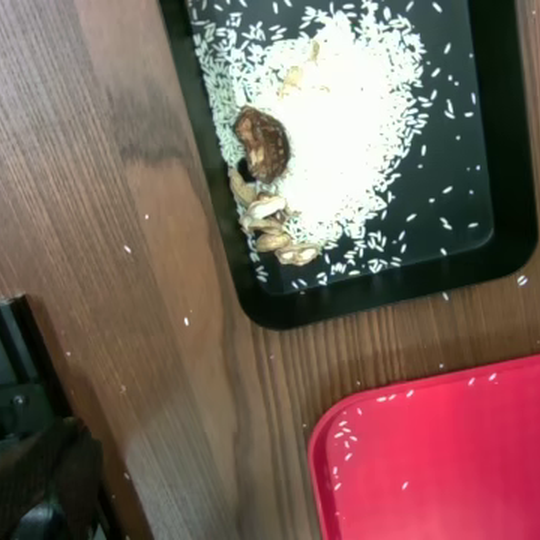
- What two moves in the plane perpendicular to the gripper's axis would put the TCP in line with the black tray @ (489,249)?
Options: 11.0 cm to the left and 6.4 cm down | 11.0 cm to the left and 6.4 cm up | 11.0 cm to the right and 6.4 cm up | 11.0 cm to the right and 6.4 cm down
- 11.0 cm to the right and 6.4 cm down
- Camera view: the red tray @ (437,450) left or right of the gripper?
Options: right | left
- right
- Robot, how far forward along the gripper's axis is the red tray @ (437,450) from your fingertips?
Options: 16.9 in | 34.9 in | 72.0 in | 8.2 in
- 8.2 in
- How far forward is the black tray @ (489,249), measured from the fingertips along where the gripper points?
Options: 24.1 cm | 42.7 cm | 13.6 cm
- 24.1 cm
